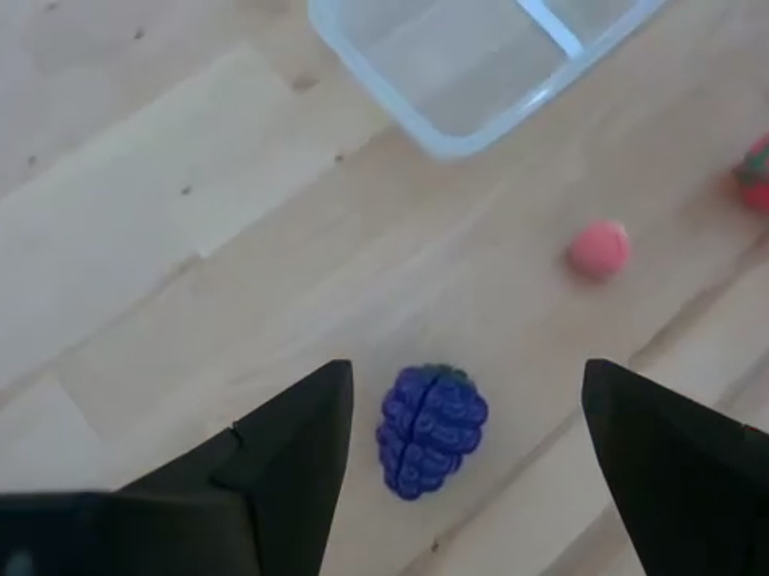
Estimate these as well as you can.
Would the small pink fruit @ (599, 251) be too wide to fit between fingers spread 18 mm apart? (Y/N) Y
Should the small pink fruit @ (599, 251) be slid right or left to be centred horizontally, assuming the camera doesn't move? left
